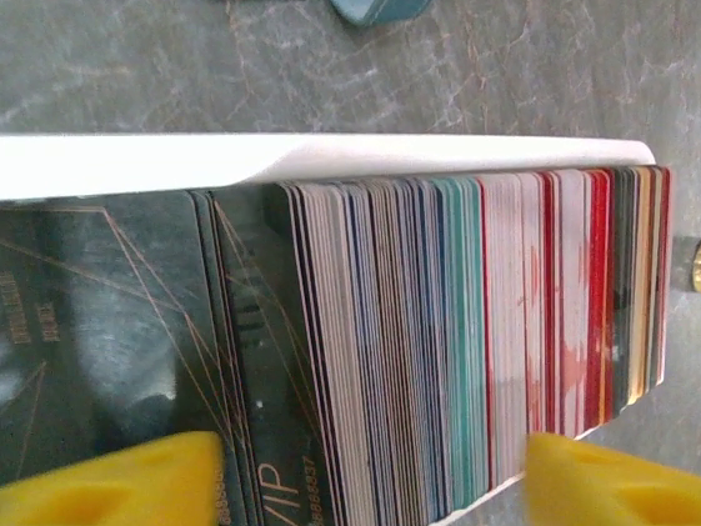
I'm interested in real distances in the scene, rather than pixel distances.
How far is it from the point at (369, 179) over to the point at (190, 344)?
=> 1.9 in or so.
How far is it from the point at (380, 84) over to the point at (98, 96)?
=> 3.2 in or so.
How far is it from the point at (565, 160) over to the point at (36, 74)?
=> 5.6 in or so.
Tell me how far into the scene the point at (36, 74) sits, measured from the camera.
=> That's 4.2 in.
